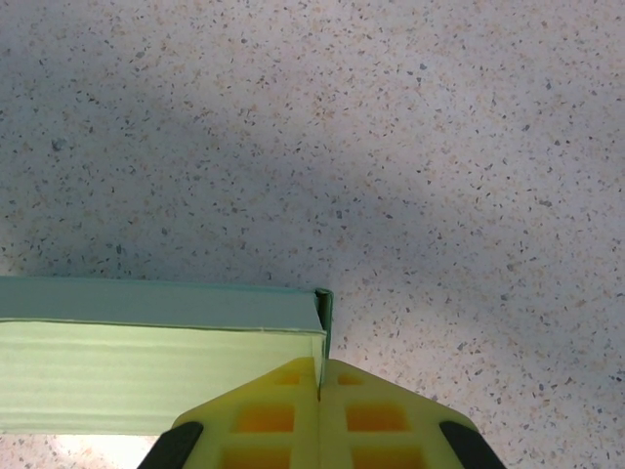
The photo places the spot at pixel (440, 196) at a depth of 0.22m.
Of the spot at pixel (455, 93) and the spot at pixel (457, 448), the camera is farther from the spot at pixel (455, 93).
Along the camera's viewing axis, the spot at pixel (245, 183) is 0.22m out.
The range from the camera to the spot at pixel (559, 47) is 0.24m.
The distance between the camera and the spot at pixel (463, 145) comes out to 0.22m.
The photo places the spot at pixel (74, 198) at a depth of 0.21m.
